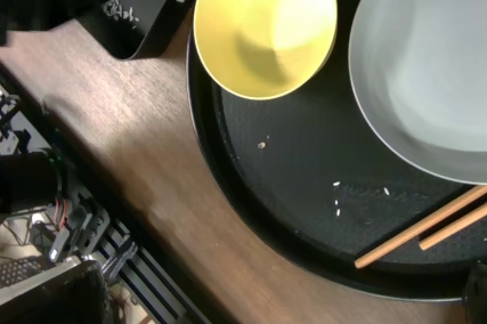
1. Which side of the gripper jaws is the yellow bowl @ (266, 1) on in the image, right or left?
Left
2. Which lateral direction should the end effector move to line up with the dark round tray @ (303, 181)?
Right
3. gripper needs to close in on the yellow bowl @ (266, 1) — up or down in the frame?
Up
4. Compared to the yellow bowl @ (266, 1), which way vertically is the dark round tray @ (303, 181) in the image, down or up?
Down
